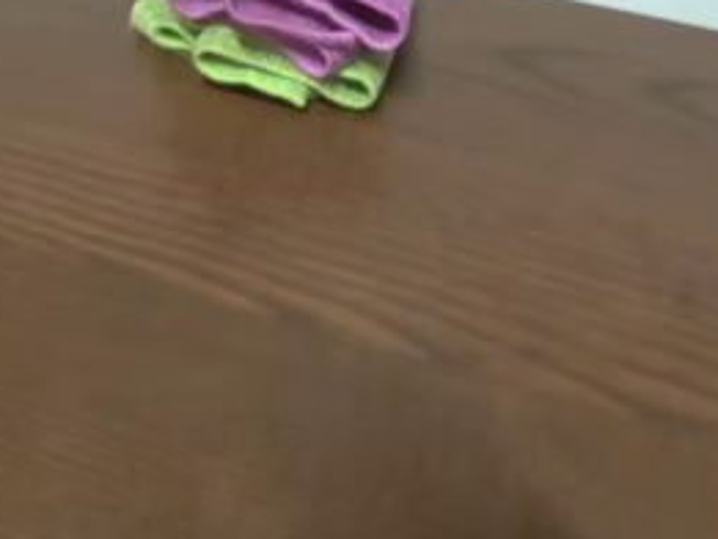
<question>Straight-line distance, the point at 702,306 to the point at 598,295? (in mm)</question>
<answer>About 44 millimeters</answer>
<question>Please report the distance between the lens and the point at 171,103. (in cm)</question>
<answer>About 43.9 centimeters</answer>
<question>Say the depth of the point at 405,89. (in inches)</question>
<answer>About 18.8 inches</answer>
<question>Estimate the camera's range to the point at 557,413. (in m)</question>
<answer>About 0.322 meters</answer>
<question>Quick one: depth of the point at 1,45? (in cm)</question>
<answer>About 46.3 centimeters</answer>
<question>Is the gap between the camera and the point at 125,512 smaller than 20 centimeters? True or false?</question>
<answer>False</answer>
